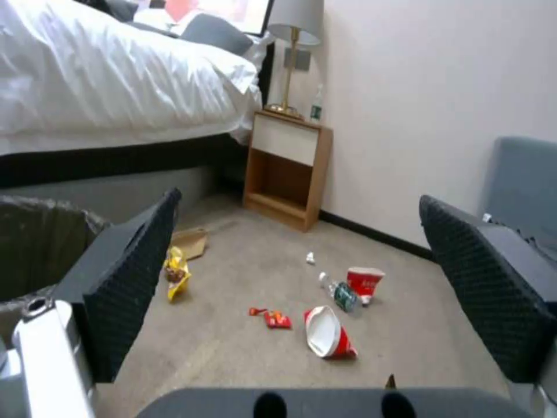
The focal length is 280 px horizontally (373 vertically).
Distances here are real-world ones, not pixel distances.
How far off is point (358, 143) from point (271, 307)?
0.995 meters

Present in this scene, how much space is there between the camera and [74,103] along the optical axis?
0.697m

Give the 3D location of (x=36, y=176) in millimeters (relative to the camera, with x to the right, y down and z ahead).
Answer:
(-618, -60, 706)

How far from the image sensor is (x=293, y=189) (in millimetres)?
1660

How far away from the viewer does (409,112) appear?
146.2 centimetres

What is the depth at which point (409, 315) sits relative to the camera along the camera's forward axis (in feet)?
3.278

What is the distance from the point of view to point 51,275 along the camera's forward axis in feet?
1.441

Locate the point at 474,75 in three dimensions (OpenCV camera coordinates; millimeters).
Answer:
(938, -476, 1337)

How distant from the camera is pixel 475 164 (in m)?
1.389

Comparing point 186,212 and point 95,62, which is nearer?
point 95,62

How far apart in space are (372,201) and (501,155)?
0.604 m

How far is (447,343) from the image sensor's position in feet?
2.950

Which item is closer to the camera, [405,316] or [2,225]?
[2,225]

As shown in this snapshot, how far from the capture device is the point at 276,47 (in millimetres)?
1669

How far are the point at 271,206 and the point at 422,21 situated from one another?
1034 mm

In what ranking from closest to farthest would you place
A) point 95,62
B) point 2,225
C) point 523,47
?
point 2,225 < point 95,62 < point 523,47

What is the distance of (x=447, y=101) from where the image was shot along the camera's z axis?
139.3cm

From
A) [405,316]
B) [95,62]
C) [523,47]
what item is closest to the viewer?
[95,62]

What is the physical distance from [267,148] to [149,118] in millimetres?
661

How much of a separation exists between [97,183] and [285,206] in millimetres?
894

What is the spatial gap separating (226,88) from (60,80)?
665mm

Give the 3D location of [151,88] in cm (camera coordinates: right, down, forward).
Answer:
(-41.1, -28.6, 89.4)

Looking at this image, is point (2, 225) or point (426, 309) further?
point (426, 309)
